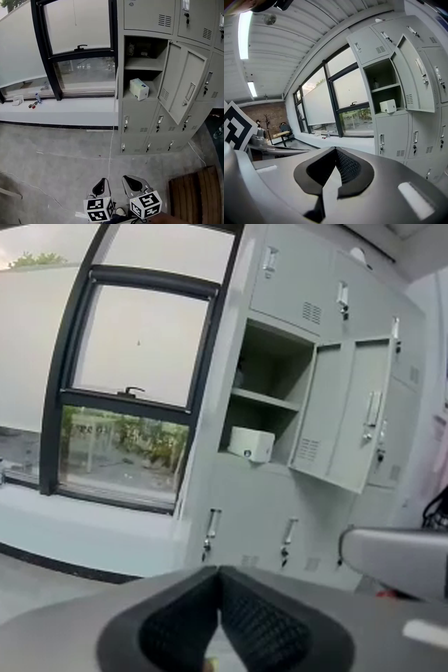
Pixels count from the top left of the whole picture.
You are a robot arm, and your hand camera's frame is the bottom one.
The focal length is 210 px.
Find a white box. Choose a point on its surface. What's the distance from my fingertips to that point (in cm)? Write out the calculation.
Where the fingertips would meet: at (224, 560), depth ≈ 11.0 cm
White box: at (252, 443), depth ≈ 62.0 cm
Forward = object depth - fingertip depth = 62.0 - 11.0 = 51.0 cm
Right of the fingertips ≈ 11.7 cm
Down from the fingertips ≈ -11.1 cm
Distance = sqrt(forward^2 + right^2 + down^2) = sqrt(51.0^2 + 11.7^2 + (-11.1)^2) = 53.5 cm
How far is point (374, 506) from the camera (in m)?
0.75
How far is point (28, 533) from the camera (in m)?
1.00
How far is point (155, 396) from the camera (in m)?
1.26
